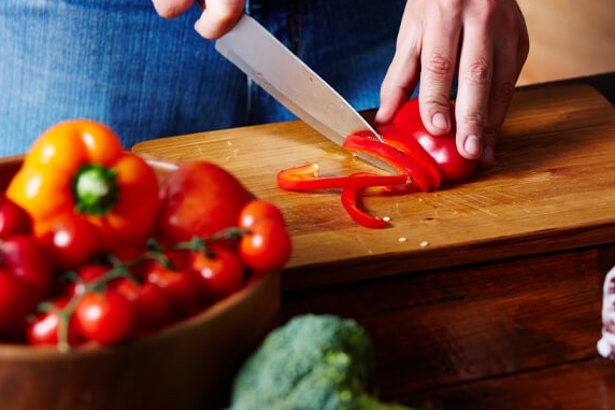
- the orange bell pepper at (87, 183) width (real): 8.0 centimetres
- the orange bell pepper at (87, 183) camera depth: 94.9 centimetres
